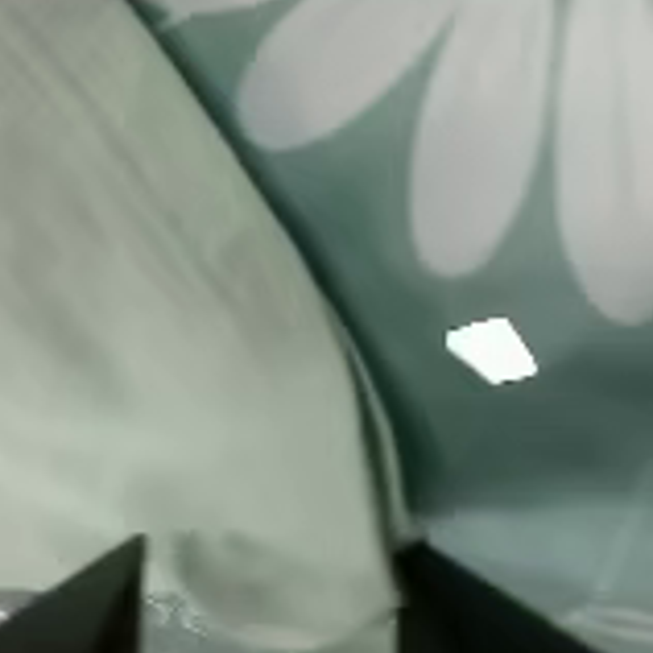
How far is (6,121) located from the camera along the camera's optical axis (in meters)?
0.144

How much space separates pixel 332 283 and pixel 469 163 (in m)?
0.031

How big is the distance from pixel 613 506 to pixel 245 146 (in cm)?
7.6

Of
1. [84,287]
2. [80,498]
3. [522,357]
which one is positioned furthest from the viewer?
[80,498]

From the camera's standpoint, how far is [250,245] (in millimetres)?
138

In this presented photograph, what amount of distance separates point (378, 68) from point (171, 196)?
0.040 m

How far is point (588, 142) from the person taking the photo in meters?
0.107

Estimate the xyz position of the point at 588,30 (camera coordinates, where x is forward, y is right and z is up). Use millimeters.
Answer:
(100, 26, 30)

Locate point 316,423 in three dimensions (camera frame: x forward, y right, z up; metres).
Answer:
(0.157, -0.002, -0.016)

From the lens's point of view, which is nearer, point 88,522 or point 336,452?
point 336,452

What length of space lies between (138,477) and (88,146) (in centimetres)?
8.2

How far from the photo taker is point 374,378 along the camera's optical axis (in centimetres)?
14.8

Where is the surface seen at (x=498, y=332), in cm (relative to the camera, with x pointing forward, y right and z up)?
(13.2, 2.3, -0.1)

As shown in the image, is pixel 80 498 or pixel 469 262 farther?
pixel 80 498

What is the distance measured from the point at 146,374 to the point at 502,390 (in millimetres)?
66

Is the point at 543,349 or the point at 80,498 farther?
the point at 80,498

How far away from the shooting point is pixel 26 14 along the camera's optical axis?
0.129 metres

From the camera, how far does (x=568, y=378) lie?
0.132 metres

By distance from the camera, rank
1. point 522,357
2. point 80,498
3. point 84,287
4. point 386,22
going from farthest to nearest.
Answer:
1. point 80,498
2. point 84,287
3. point 522,357
4. point 386,22

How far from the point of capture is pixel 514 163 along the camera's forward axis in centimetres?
11.3

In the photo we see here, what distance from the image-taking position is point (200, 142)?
0.428 ft

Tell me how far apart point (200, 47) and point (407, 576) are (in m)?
0.104

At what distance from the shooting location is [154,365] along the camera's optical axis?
6.61 inches
